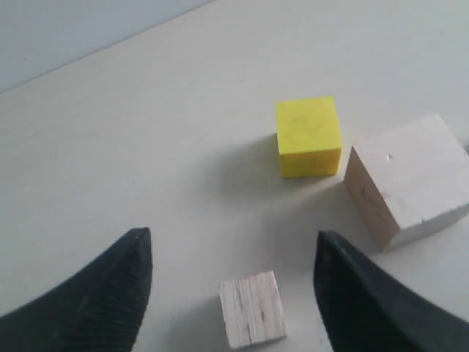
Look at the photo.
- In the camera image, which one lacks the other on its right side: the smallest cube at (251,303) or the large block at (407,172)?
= the large block
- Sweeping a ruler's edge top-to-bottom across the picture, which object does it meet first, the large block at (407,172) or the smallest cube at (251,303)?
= the large block
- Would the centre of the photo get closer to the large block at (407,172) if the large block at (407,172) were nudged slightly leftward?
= yes
